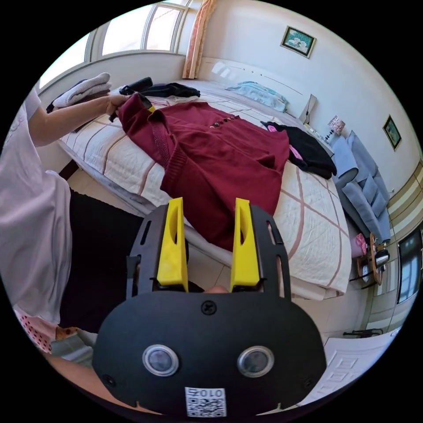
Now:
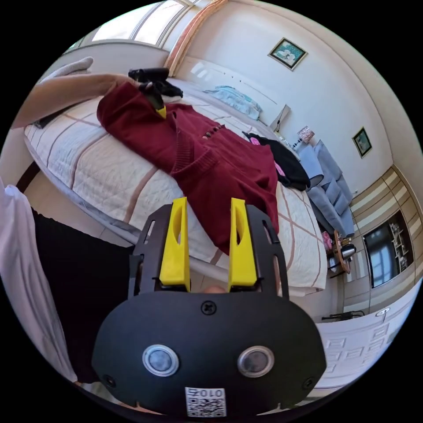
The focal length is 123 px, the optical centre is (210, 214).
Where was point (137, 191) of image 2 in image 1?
[146, 170]
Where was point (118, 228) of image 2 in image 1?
[135, 202]
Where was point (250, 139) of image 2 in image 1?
[268, 127]
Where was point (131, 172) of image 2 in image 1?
[145, 157]
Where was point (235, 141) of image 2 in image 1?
[247, 128]
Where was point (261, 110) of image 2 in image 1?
[287, 102]
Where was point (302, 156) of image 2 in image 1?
[335, 148]
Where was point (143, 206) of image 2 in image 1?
[151, 180]
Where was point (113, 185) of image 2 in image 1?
[131, 168]
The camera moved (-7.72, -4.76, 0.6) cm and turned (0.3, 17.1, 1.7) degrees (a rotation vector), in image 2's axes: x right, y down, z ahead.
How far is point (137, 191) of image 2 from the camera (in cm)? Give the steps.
In image 1: (146, 170)
Lens distortion: too large to triangulate
Estimated depth ~ 16.9 cm
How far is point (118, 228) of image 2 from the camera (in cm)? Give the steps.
In image 1: (135, 202)
Lens distortion: too large to triangulate
Estimated depth ~ 19.1 cm
